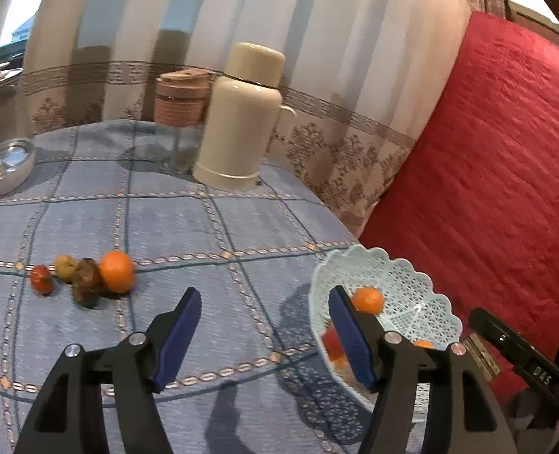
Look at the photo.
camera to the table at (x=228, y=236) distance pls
298 mm
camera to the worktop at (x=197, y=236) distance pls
278 mm
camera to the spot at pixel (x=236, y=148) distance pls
362 mm
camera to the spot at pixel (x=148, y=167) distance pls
368 mm
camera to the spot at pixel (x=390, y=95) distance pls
703 mm
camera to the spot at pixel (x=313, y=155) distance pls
791 mm
